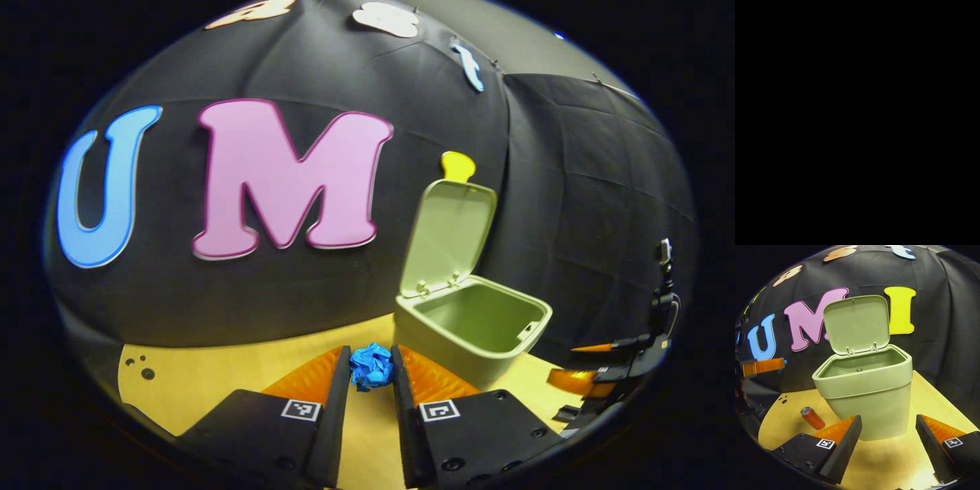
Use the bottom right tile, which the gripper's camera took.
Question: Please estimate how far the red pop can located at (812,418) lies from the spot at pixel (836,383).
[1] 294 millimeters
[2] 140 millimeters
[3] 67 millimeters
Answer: [1]

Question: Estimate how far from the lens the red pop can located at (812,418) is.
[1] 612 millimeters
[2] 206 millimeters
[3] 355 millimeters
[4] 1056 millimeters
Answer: [3]

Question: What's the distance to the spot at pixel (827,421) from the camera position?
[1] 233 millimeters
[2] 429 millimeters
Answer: [2]

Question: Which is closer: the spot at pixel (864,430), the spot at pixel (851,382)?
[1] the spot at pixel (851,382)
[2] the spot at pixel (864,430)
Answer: [1]

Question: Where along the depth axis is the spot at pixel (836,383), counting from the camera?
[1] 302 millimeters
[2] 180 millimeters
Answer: [2]

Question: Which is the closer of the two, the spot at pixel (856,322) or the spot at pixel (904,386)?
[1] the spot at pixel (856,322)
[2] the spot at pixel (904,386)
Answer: [2]

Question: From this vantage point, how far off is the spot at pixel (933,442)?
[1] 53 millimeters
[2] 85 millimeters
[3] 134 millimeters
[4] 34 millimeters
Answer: [1]

